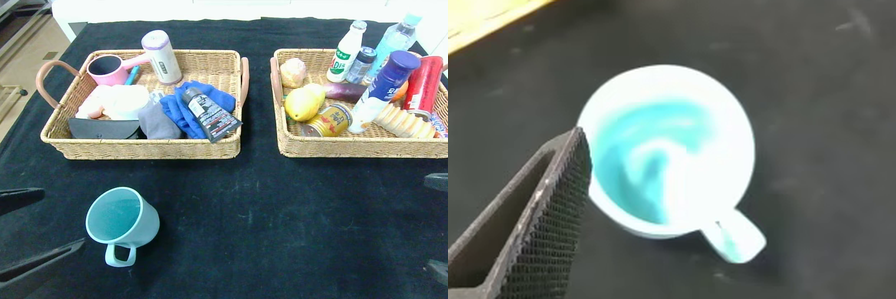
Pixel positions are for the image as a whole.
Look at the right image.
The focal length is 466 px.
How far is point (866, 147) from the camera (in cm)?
33.0
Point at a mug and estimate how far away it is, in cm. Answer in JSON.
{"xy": [668, 168], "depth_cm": 29.9}
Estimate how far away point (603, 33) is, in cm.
31.7
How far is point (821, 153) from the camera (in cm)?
32.3
